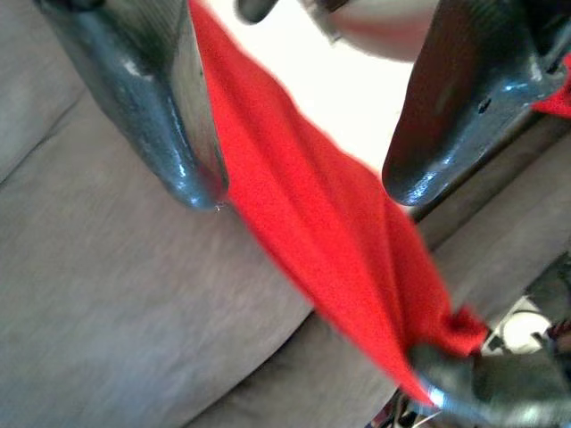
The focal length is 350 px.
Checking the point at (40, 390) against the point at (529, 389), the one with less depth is the point at (529, 389).
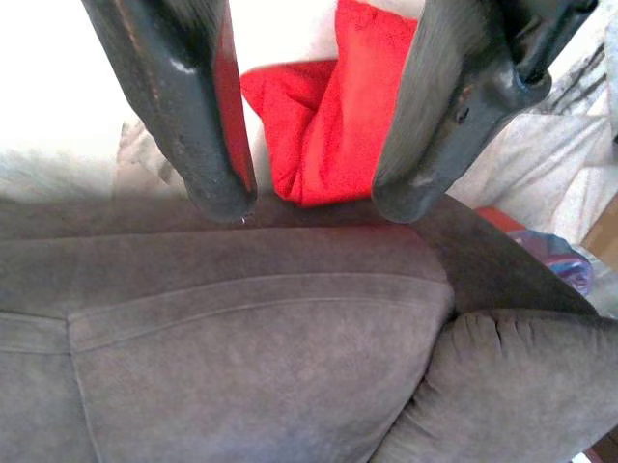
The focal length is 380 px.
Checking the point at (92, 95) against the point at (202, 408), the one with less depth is the point at (202, 408).
